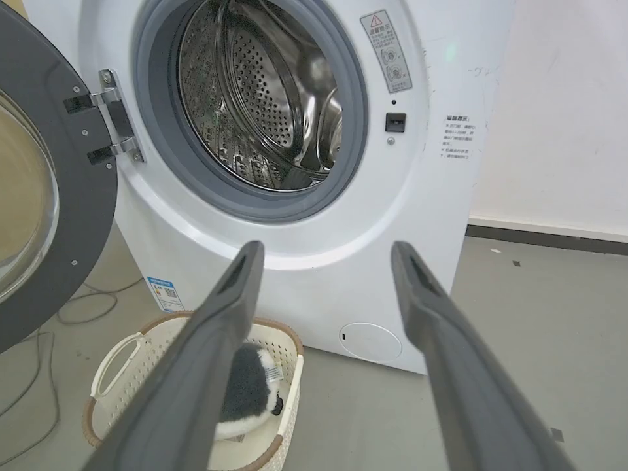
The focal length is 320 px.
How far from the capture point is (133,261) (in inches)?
39.16

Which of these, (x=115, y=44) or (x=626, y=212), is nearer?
(x=115, y=44)

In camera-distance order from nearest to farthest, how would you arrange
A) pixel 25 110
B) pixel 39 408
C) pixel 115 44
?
pixel 25 110
pixel 115 44
pixel 39 408

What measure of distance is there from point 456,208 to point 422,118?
114mm

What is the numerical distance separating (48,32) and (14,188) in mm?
223

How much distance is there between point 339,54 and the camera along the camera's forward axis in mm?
341

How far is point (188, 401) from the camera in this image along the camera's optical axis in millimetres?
62

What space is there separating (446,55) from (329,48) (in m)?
0.12

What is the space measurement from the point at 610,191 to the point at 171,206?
3.326ft

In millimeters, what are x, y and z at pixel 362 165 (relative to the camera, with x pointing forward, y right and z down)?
(409, 61, -90)

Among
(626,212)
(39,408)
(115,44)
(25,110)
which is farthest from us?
(626,212)

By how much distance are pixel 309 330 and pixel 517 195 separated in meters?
0.67

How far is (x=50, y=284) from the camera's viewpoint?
446 mm

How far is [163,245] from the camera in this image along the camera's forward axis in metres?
0.61

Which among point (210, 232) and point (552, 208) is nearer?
point (210, 232)

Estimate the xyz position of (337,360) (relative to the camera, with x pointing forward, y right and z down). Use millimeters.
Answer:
(659, 49, 256)

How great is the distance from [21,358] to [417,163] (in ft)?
3.08

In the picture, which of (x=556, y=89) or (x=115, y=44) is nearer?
(x=115, y=44)

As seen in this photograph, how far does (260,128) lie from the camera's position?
0.81 meters

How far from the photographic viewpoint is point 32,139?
1.285ft

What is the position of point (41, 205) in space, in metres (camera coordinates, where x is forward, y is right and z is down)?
(0.418, -0.359, -0.039)

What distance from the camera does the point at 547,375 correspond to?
59.5cm

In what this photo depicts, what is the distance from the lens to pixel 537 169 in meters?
0.79
